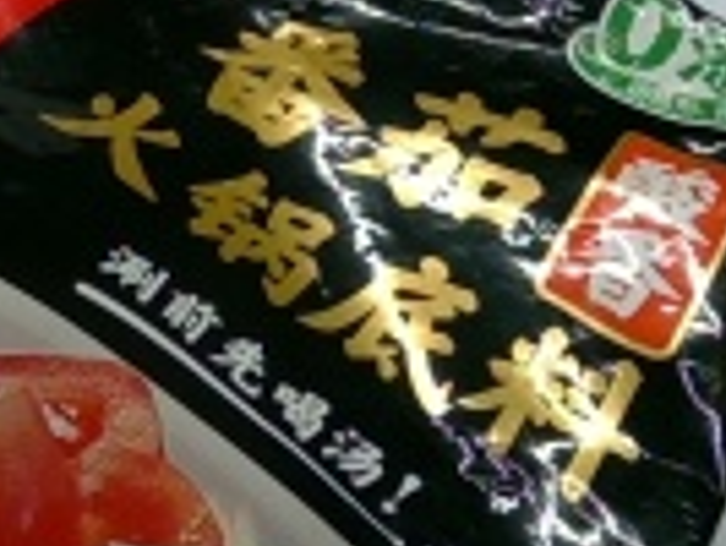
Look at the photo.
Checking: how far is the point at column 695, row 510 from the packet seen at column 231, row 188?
0.062 m
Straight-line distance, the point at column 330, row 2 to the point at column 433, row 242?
0.043 m
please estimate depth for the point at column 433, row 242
0.145 m
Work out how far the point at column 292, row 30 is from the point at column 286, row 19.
0.002 m
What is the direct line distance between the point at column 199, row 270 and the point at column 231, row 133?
0.026 m
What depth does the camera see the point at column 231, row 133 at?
0.151 m
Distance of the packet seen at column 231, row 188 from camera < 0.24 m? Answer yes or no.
Yes
